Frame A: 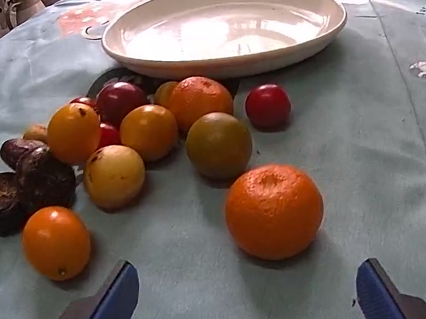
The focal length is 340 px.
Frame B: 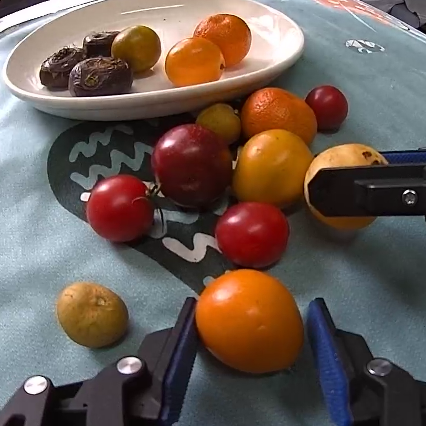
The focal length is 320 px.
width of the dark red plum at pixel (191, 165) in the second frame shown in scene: 3.9 centimetres
